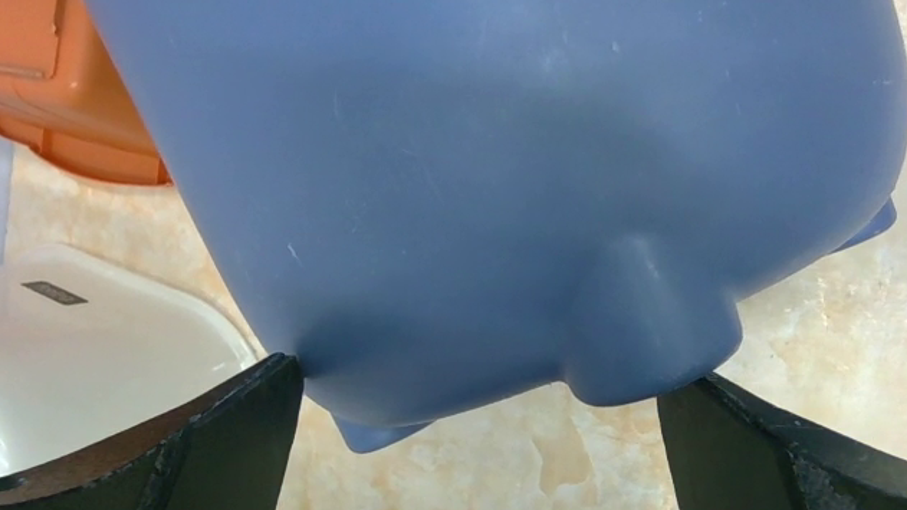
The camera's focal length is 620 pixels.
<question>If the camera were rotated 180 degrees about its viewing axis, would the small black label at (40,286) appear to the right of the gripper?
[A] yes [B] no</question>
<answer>A</answer>
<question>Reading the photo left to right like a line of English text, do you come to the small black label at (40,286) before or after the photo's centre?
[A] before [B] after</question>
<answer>A</answer>
